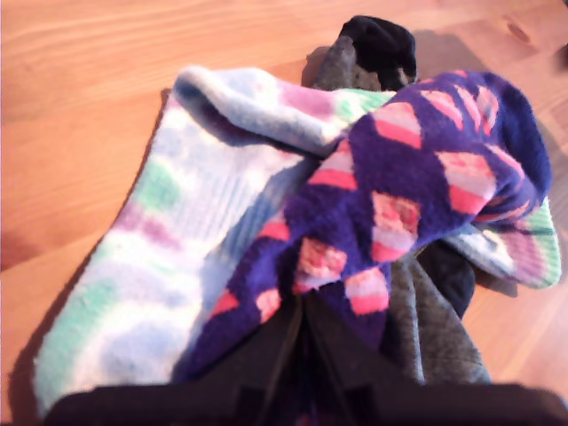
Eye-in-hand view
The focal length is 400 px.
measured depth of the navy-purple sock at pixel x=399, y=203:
0.129 meters.
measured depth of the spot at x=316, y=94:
0.166 meters.
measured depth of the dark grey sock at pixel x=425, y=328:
0.160 meters.
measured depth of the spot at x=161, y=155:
0.145 meters.
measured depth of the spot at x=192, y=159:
0.148 meters.
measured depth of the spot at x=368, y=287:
0.126 meters.
